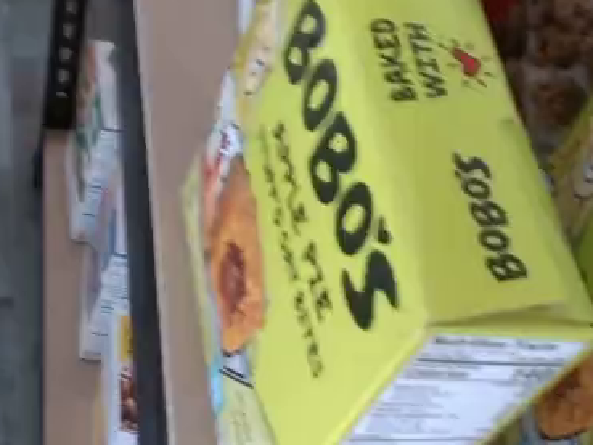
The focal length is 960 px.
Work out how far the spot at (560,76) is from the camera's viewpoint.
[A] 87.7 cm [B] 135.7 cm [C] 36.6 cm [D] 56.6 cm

C

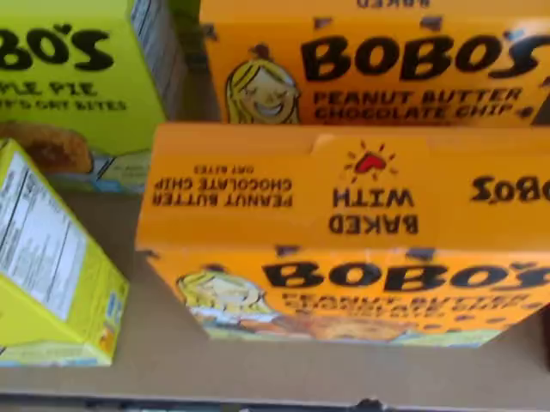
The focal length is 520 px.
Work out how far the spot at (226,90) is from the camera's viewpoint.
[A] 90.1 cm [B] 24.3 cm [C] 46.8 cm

B

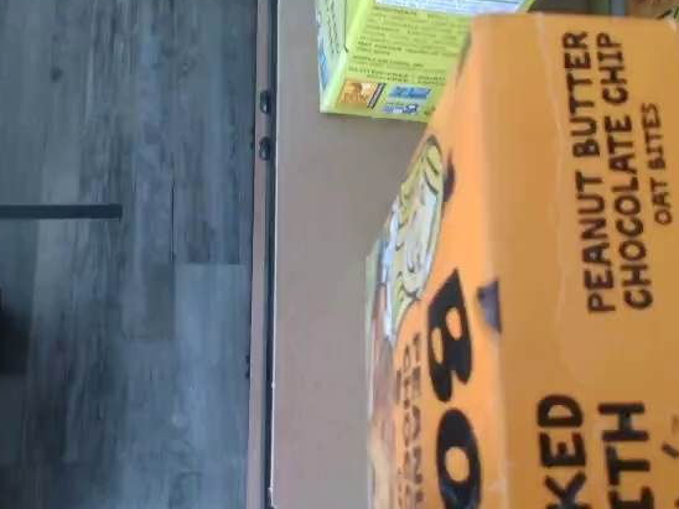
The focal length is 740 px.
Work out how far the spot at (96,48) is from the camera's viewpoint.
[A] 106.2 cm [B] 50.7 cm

A

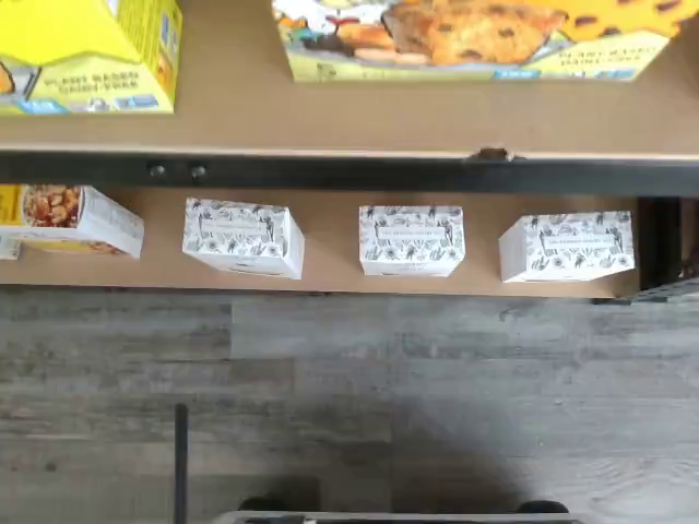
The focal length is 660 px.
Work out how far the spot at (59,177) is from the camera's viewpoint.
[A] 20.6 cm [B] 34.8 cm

B

